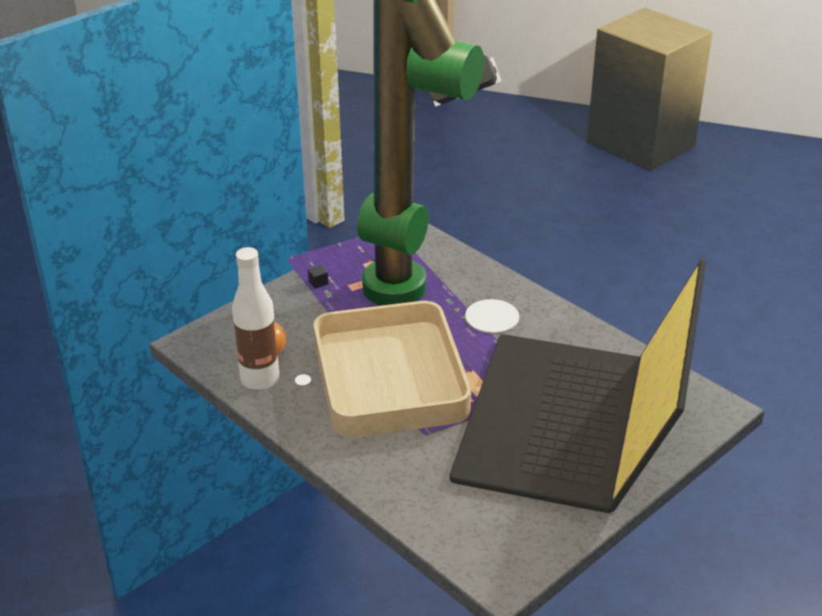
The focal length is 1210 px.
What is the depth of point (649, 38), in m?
3.97
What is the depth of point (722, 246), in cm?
376.3
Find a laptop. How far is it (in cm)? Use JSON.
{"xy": [578, 413], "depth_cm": 177.8}
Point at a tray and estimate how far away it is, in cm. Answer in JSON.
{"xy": [390, 369], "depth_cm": 187.8}
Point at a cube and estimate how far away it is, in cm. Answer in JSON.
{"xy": [318, 277], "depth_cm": 204.5}
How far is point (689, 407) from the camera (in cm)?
180.8
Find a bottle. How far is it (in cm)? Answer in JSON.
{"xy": [254, 326], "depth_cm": 177.4}
